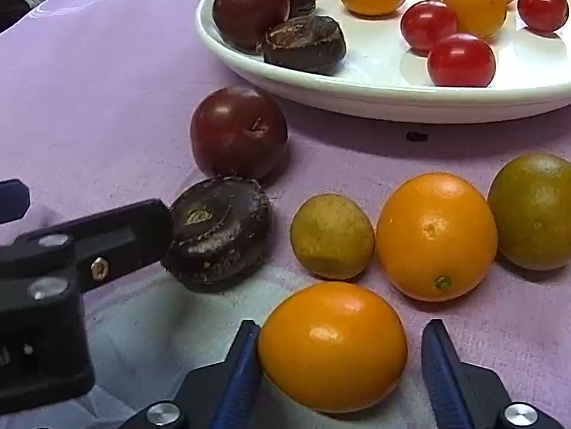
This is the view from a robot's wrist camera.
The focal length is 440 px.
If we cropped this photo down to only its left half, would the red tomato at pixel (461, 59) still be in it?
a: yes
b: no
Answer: b: no
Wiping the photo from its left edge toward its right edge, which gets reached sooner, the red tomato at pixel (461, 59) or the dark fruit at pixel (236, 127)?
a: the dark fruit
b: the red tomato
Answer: a: the dark fruit
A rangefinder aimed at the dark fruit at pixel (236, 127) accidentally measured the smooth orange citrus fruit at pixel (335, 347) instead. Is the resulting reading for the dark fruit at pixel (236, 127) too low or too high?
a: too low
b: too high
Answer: a: too low
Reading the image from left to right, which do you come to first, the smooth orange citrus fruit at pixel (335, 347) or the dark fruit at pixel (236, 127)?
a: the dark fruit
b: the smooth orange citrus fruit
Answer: a: the dark fruit
